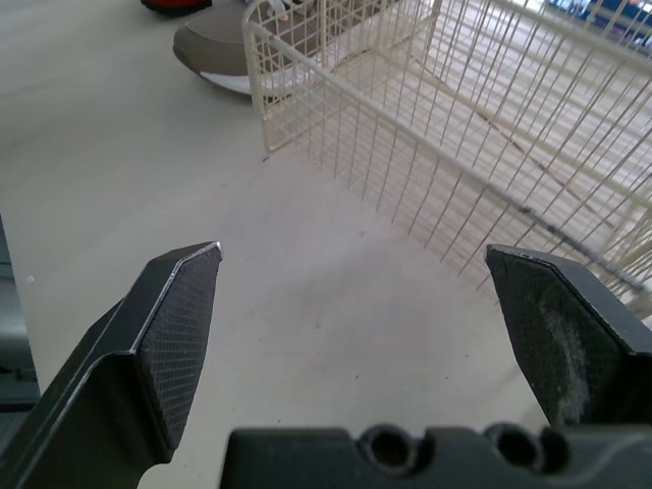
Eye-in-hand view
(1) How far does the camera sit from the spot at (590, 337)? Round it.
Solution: about 6 centimeters
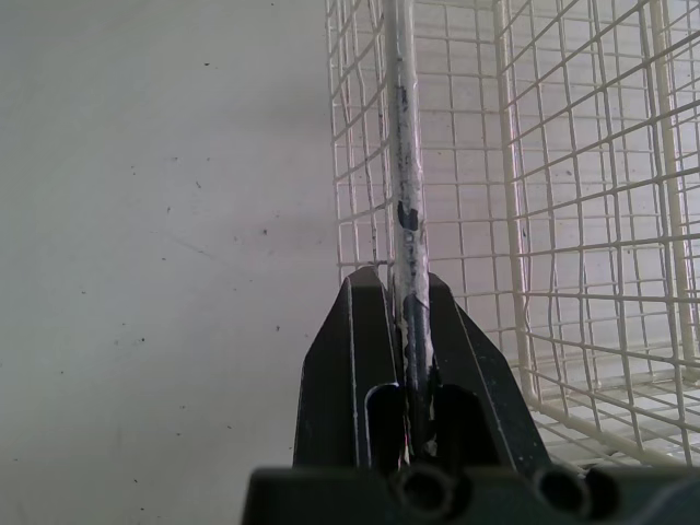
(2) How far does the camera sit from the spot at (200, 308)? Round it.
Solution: about 16 centimeters
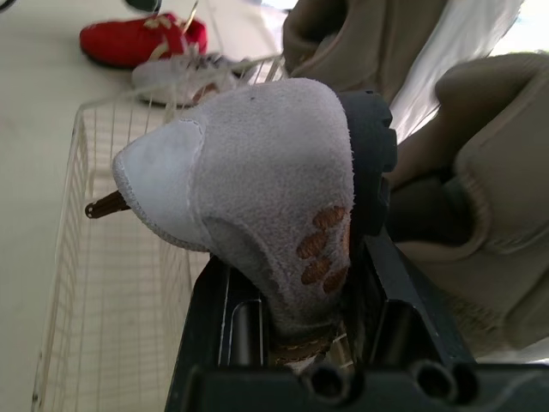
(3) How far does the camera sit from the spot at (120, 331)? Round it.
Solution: about 27 centimeters
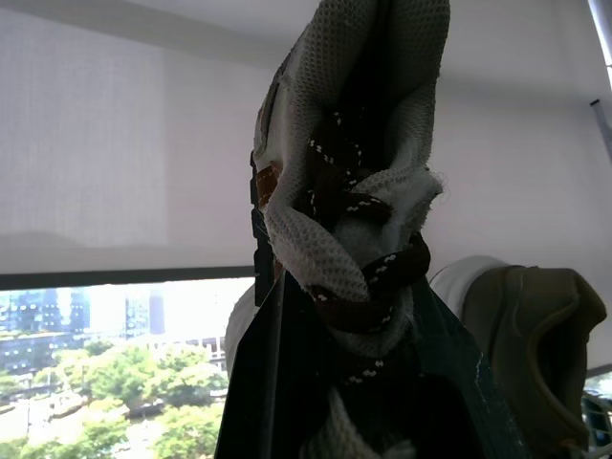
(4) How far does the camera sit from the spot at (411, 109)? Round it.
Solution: about 8 centimeters
